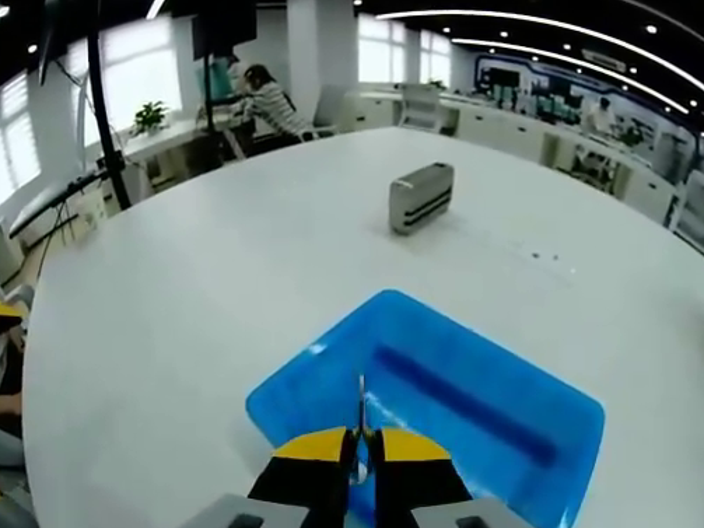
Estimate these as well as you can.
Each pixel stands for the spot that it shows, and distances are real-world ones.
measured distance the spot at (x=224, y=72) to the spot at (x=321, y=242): 62 in
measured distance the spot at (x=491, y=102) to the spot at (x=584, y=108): 66 in
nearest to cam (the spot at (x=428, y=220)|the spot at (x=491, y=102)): the spot at (x=428, y=220)
